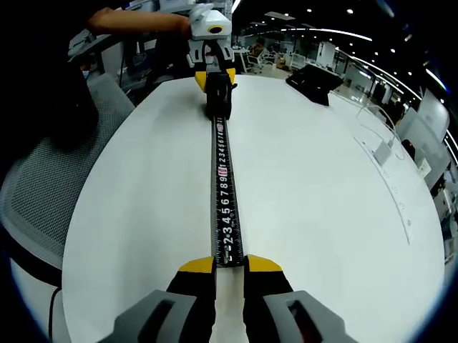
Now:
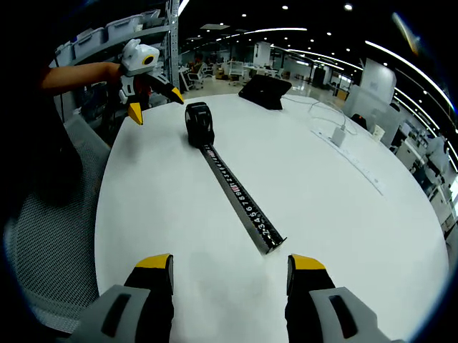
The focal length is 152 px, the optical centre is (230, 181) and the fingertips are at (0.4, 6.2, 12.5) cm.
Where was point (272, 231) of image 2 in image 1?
[236, 243]
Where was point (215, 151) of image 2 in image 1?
[225, 126]
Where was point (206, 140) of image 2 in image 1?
[221, 112]
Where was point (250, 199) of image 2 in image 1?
[233, 190]
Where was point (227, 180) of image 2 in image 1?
[220, 160]
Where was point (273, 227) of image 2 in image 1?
[239, 238]
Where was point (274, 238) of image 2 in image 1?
[234, 252]
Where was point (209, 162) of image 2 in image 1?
[213, 136]
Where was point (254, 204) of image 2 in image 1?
[234, 199]
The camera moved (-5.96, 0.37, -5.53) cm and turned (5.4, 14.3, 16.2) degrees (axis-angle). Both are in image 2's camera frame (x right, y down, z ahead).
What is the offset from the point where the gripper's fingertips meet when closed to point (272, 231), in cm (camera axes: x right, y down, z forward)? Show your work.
Match in image 1: (236, 243)
Lens distortion: small
Corrected for the turn = (236, 243) rotated by (-5.4, -14.3, -16.2) degrees = (218, 262)
Parallax in x = 218 - 272 = -54 px
Pixels from centre = 218 - 230 = -12 px
Depth = (focal length · move right - pixels from centre · move ahead) / parallax = (152 · (-5.96) - (-12) · (-5.53)) / (-54) = (-905.92 - 66.36) / (-54) = -972.28 / (-54) = 18.0 cm
Right of the camera ≈ 5.3 cm
Down from the camera ≈ 6.3 cm
From the fingertips = (right, down, depth) - fingertips = (5.3, 6.3, 18.0) - (0.4, 6.2, 12.5) = (4.9, 0.1, 5.5) cm
Would the fingertips close on that exact spot? no
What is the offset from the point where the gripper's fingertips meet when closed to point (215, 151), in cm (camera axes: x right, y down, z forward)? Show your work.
Match in image 1: (225, 126)
Lens distortion: small
Corrected for the turn = (225, 126) rotated by (-5.4, -14.3, -16.2) degrees = (173, 148)
Parallax in x = 173 - 215 = -42 px
Pixels from centre = 173 - 230 = -57 px
Depth = (focal length · move right - pixels from centre · move ahead) / parallax = (152 · (-5.96) - (-57) · (-5.53)) / (-42) = (-905.92 - 315.21) / (-42) = -1221.13 / (-42) = 29.1 cm
Right of the camera ≈ -3.0 cm
Down from the camera ≈ -6.0 cm
From the fingertips = (right, down, depth) - fingertips = (-3.0, -6.0, 29.1) - (0.4, 6.2, 12.5) = (-3.4, -12.2, 16.6) cm
Would the fingertips close on that exact spot? no
